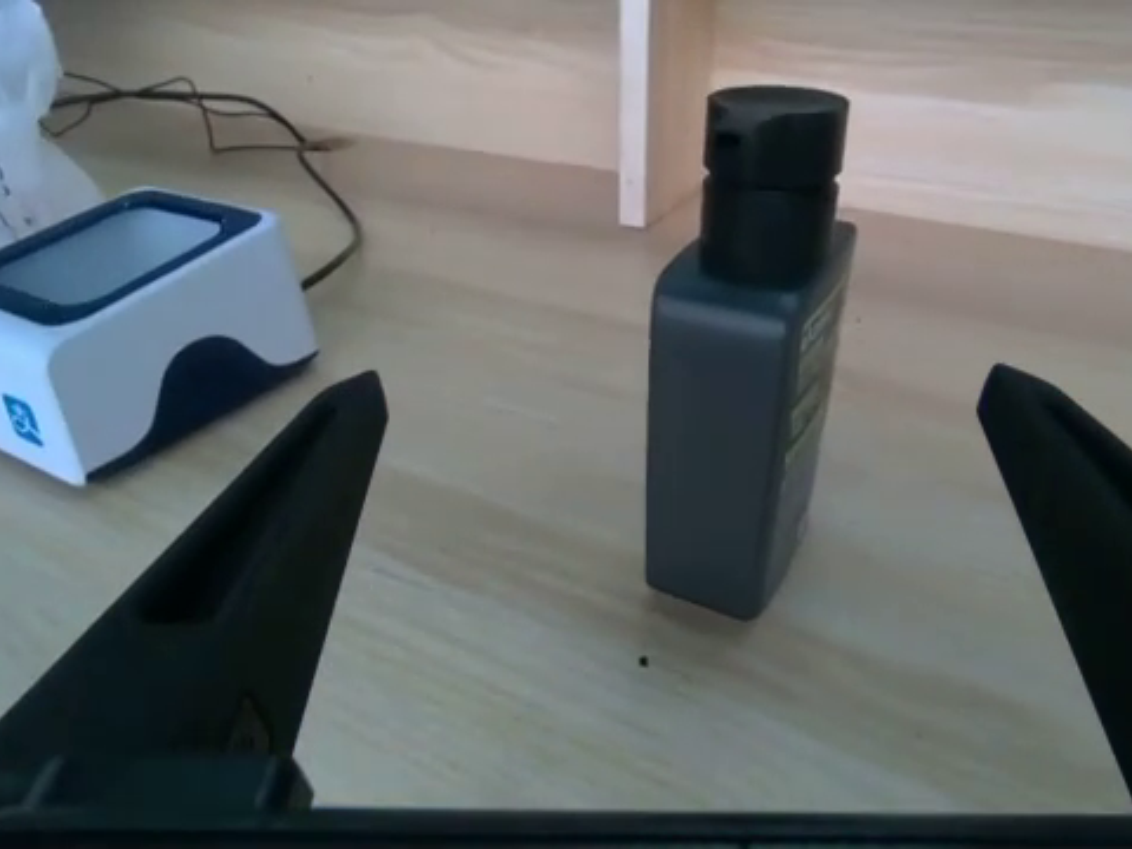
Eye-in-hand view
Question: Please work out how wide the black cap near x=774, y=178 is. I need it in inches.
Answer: 1.1 inches.

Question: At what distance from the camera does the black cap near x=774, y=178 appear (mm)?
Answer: 154 millimeters.

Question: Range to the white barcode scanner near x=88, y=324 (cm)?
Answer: 24.0 centimeters.

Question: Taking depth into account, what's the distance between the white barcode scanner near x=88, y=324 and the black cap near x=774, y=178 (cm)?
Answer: 21.8 centimeters.

